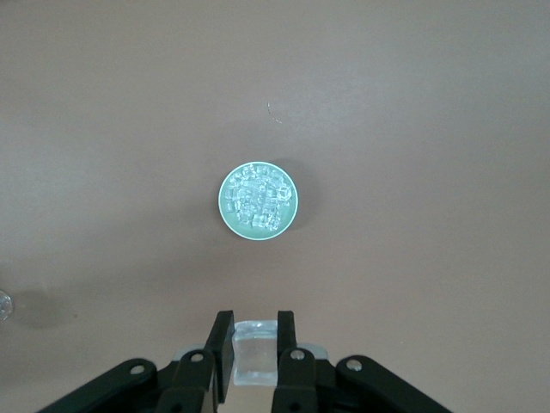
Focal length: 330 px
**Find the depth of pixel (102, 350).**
66.9 centimeters

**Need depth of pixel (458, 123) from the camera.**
58.8 centimeters

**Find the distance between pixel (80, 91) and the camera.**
58.0 centimeters

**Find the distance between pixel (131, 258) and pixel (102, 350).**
20.9 centimeters

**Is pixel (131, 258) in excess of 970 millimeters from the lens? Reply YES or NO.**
NO

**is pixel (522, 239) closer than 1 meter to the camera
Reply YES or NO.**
YES

